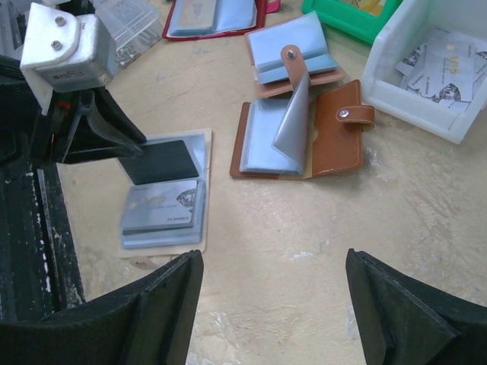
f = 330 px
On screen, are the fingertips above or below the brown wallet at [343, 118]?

The fingertips appear below the brown wallet at [343, 118] in the 2D image.

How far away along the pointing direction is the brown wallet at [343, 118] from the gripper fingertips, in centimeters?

21.1 cm forward.

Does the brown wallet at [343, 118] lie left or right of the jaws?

I'm going with right.

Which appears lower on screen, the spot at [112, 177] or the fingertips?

The fingertips are lower in the frame.

